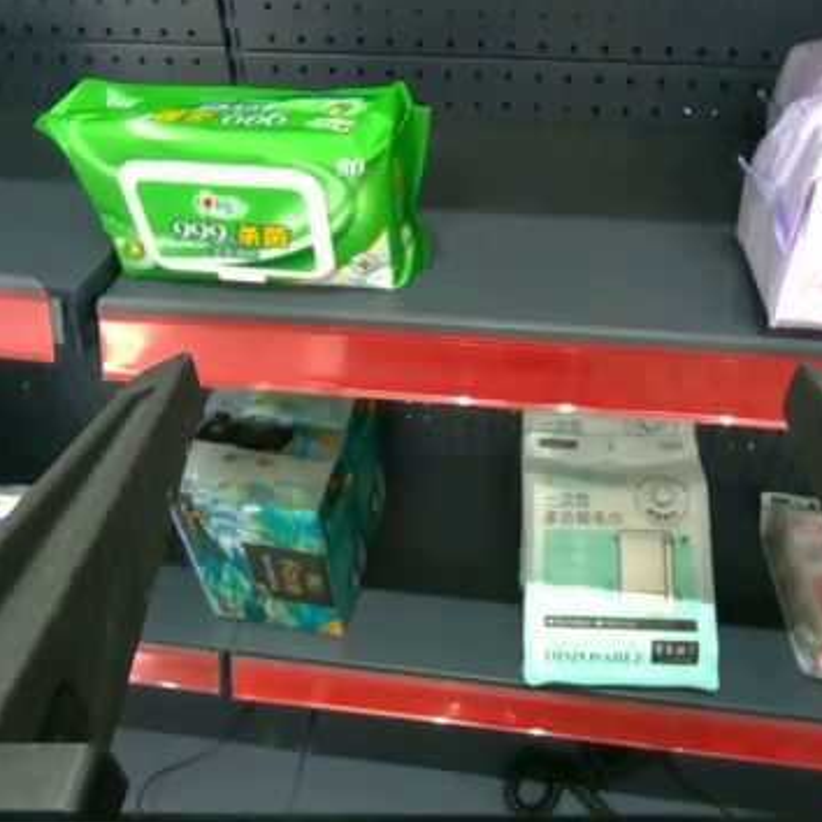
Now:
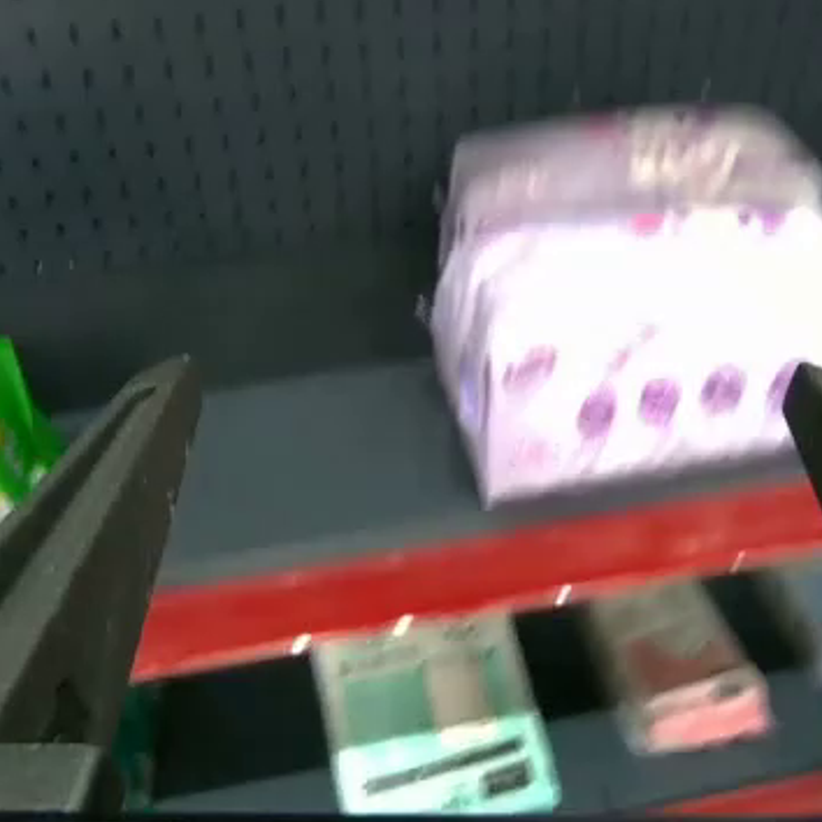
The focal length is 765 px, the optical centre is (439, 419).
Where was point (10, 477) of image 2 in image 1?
[394, 220]
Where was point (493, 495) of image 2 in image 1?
[778, 317]
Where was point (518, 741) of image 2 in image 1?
[693, 624]
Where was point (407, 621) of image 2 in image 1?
[672, 414]
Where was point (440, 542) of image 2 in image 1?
[719, 350]
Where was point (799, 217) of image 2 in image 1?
out of view
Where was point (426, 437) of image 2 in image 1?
[713, 279]
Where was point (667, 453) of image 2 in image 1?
out of view
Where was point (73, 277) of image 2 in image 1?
hidden
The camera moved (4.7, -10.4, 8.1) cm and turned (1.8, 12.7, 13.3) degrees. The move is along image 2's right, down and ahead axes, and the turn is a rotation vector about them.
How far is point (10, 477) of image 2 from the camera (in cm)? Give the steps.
Match in image 1: (394, 220)
Lens distortion: small
Corrected for the turn = (394, 220) rotated by (-1.8, -12.7, -13.3) degrees = (177, 273)
Shift in y = 273 − 477 = -204 px
Pixels from centre = 273 − 419 = -146 px
Depth = (focal length × move down − pixels from centre × move ahead) / shift = (765 × (-10.4) − (-146) × 8.1) / (-204) = (-7956 − (-1182.6)) / (-204) = -6773.4 / (-204) = 33.2 cm
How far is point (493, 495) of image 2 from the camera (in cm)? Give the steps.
Match in image 1: (778, 317)
Lens distortion: small
Corrected for the turn = (778, 317) rotated by (-1.8, -12.7, -13.3) degrees = (564, 296)
Shift in y = 296 − 495 = -199 px
Pixels from centre = 296 − 419 = -123 px
Depth = (focal length × move down − pixels from centre × move ahead) / shift = (765 × (-10.4) − (-123) × 8.1) / (-199) = (-7956 − (-996.3)) / (-199) = -6959.7 / (-199) = 35.0 cm
